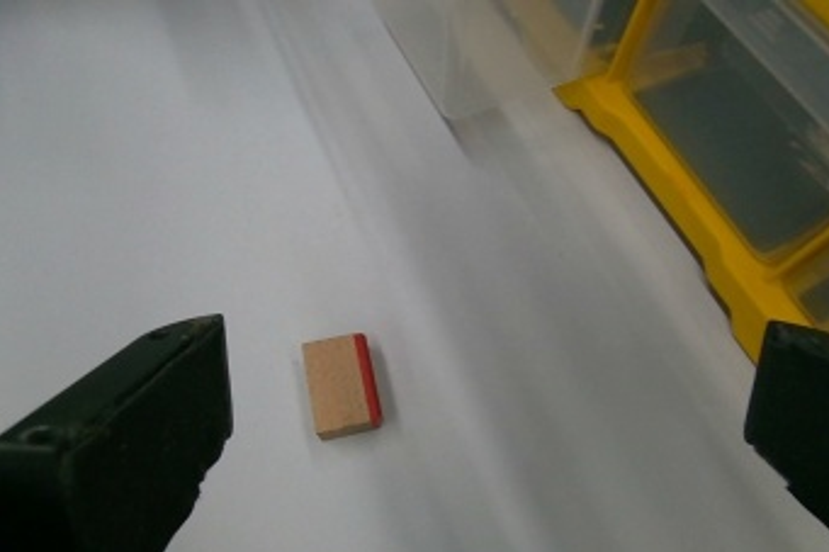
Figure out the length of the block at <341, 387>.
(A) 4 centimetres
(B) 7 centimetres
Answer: (A) 4 centimetres
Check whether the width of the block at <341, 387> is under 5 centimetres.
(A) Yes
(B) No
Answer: (A) Yes
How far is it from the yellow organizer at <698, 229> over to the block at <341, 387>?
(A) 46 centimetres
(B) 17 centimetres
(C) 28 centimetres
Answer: (B) 17 centimetres
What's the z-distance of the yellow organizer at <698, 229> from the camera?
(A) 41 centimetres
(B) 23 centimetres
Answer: (B) 23 centimetres
